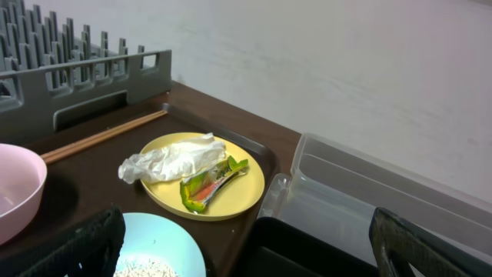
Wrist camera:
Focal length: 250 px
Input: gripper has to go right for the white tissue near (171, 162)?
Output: no
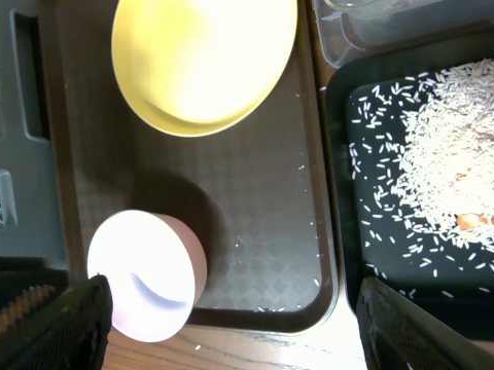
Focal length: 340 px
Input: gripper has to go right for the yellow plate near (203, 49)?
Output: no
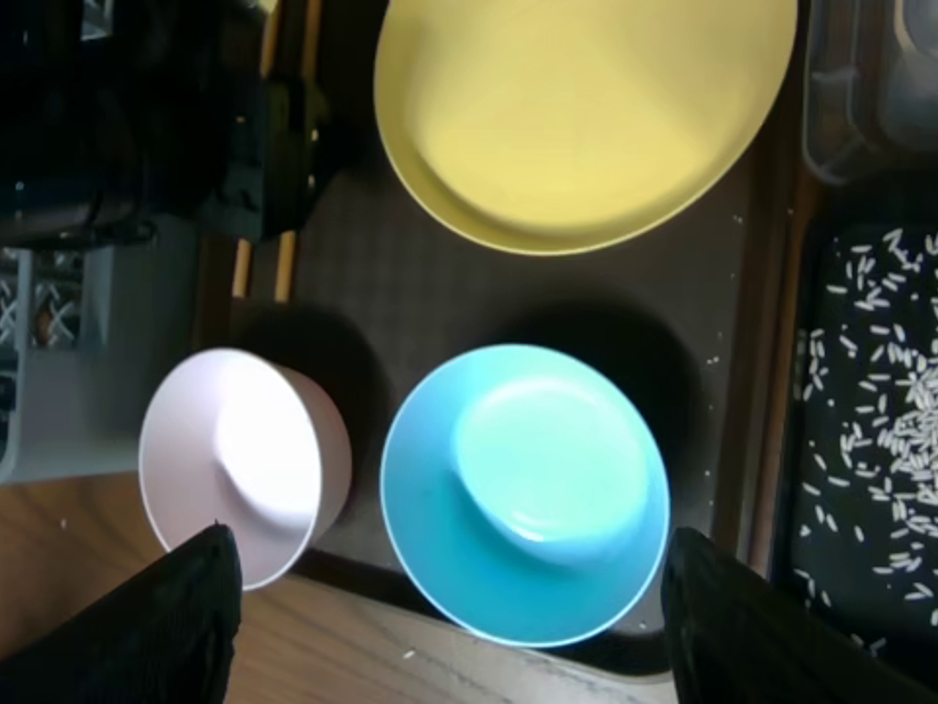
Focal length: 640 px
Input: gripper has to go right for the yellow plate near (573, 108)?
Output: yes
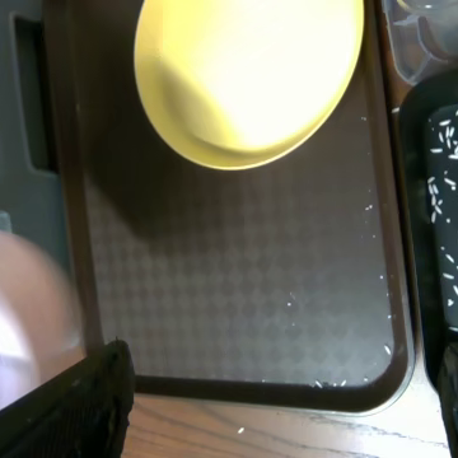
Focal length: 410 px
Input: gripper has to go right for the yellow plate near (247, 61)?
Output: no
